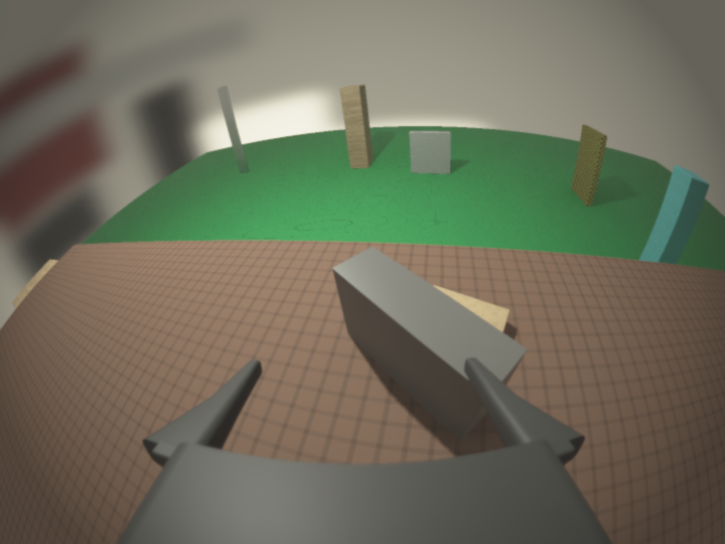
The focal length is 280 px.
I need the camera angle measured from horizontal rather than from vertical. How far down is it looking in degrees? 40
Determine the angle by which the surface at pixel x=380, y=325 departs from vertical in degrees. 0
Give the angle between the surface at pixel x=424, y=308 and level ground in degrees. 0
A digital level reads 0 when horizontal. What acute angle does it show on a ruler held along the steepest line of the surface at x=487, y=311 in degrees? 0
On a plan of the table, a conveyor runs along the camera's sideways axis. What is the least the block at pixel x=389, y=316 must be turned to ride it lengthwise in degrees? 52
